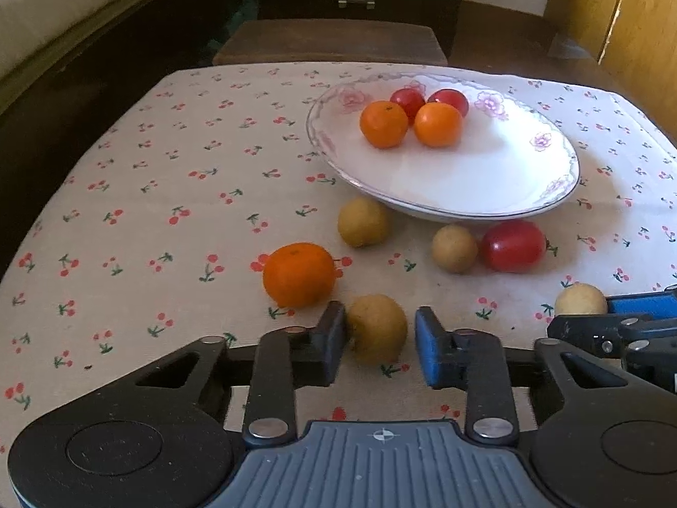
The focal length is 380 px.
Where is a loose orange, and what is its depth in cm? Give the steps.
Location: (299, 274)
Endpoints: (264, 289), (334, 262)
Apparent span = √((334 - 264)² + (289 - 262)²) = 75 px
True span ≈ 3.4 cm
Distance from the camera = focal length · true span / apparent span = 380 · 3.4 / 75 = 17.2 cm
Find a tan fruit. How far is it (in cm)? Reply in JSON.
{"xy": [377, 327], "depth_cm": 14.0}
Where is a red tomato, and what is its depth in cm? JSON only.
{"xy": [513, 246], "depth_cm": 19.1}
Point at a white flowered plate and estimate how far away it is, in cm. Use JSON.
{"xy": [486, 184], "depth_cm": 25.0}
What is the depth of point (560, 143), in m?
0.25
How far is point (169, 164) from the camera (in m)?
0.24
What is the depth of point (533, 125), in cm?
27.9
